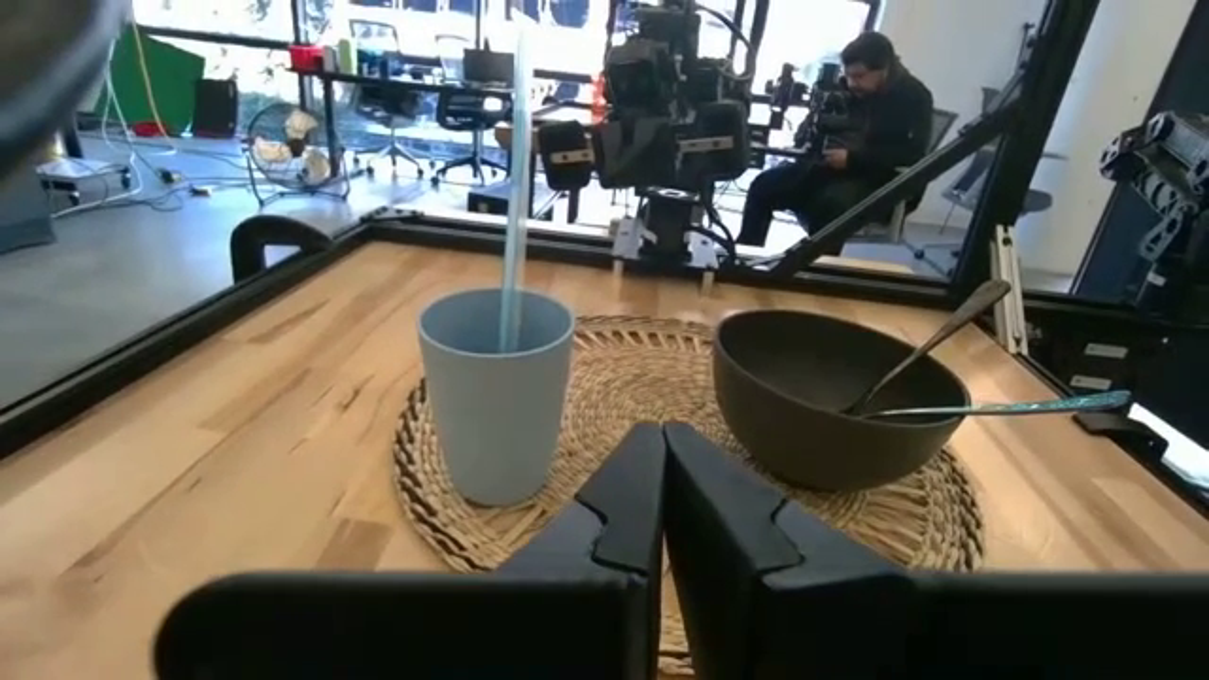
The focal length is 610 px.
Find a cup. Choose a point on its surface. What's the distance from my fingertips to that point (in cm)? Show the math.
Where the fingertips would meet: at (665, 453), depth ≈ 11.0 cm
Cup: at (497, 393), depth ≈ 29.0 cm
Ahead = object depth - fingertip depth = 29.0 - 11.0 = 18.0 cm
Right of the fingertips ≈ -6.3 cm
Down from the fingertips ≈ 0.3 cm
Straight-line distance = √(ahead² + right² + down²) = √(18.0² + (-6.3)² + 0.3²) = 19.1 cm
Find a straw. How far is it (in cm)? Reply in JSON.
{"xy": [522, 121], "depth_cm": 34.2}
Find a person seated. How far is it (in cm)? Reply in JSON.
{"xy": [817, 187], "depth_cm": 246.5}
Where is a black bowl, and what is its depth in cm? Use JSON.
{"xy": [800, 361], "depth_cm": 43.5}
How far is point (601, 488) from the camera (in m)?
0.08
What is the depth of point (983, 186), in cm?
67.4
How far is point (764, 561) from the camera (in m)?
0.06
